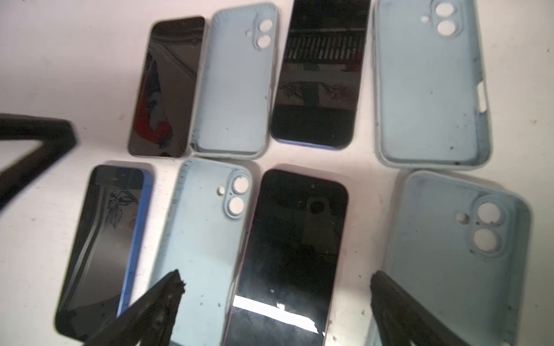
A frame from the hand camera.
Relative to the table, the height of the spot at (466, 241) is 0.0 inches.
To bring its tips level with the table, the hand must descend 2.6 inches.
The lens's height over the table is 6.5 inches.
